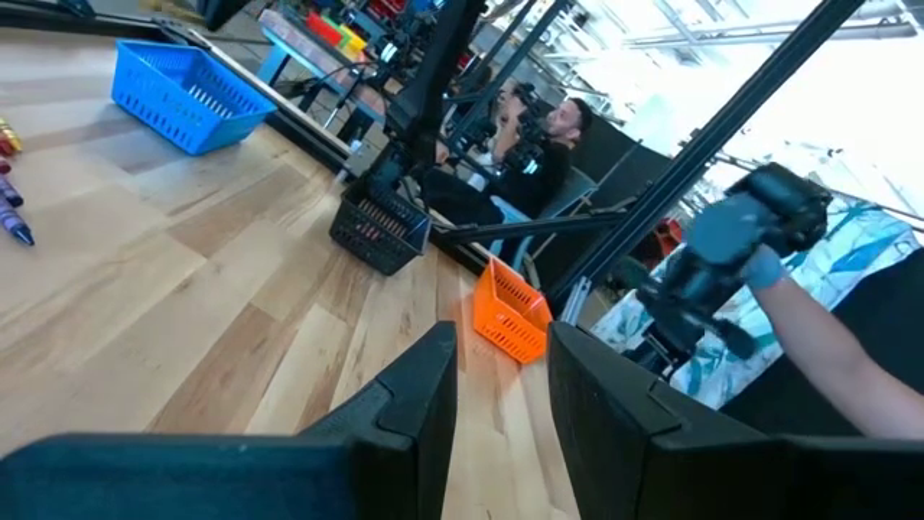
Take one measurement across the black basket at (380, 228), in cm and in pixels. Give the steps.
True span ≈ 10.6 cm
Edges: (341, 201), (421, 254)
Span in pixels = √((421 - 341)² + (254 - 201)²) = 96 px
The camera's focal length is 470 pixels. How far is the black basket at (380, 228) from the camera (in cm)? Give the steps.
Distance from the camera = focal length × true span / span in pixels = 470 × 10.6 / 96 = 51.9 cm
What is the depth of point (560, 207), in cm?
219.6
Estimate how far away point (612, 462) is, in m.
0.070
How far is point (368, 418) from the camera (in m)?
0.061
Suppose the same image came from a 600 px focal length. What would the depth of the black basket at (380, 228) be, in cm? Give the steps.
Distance from the camera = focal length × true span / span in pixels = 600 × 10.6 / 96 = 66.2 cm
